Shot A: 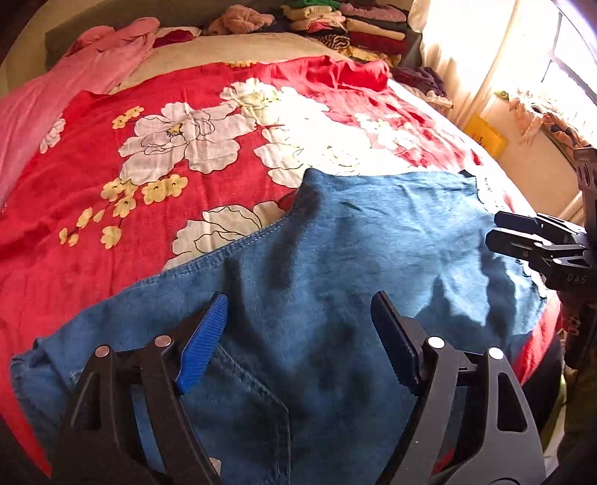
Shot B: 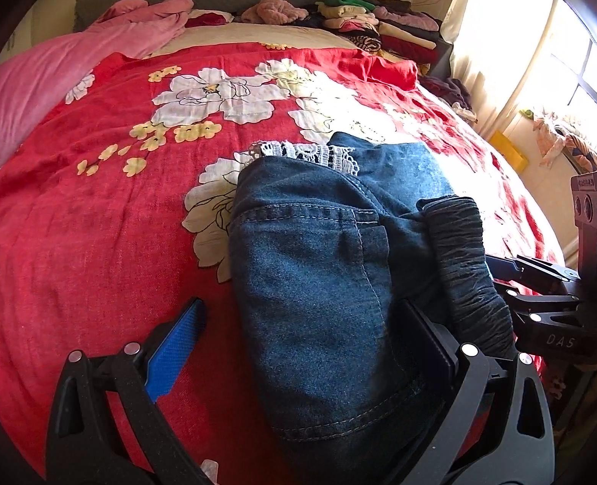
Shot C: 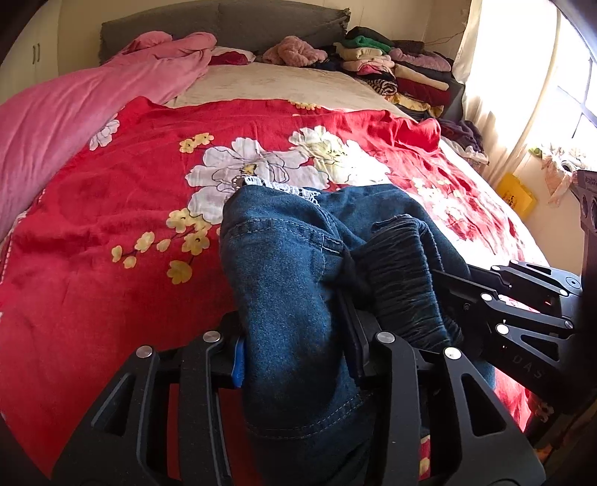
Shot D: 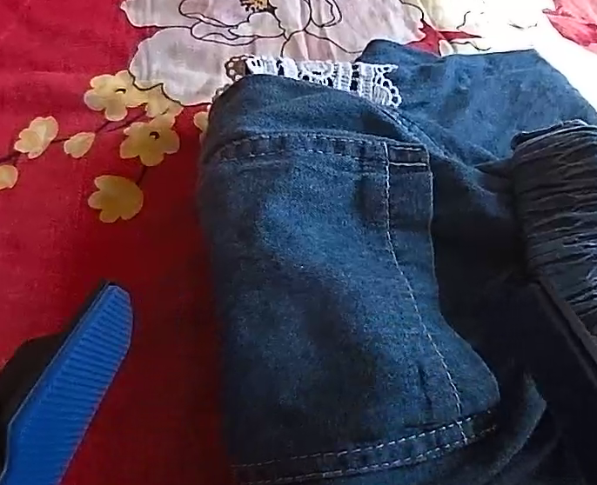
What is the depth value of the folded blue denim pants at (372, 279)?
Depth: 144 millimeters.
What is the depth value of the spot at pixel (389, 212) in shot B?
I'd estimate 131 millimeters.
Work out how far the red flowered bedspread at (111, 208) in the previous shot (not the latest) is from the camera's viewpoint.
Its depth is about 190 millimeters.
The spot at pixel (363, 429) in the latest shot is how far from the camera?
Looks like 122 millimeters.
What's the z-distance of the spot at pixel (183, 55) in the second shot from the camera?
303 millimeters from the camera.
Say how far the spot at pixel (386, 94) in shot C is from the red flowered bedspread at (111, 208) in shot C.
Looks like 1656 millimeters.
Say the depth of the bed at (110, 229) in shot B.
Maybe 118 millimeters.
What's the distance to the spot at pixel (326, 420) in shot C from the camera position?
It's about 75 millimeters away.
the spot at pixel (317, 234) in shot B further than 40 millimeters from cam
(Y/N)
Y
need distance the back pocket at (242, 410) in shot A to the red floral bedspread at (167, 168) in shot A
approx 205 millimeters
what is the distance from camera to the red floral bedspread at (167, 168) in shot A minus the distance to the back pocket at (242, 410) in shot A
Approximately 93 millimeters.
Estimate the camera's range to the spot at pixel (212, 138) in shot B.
175 millimeters.
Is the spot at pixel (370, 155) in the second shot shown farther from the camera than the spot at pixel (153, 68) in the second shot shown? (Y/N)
N
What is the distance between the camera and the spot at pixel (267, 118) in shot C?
340 millimeters or so.
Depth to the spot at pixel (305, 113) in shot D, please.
About 173 millimeters.
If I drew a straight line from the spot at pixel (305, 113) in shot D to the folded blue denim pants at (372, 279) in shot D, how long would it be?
approx 63 millimeters
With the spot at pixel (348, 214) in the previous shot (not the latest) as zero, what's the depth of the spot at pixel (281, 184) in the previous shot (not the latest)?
70 millimeters behind.
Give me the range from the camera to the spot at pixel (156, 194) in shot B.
Around 139 millimeters.
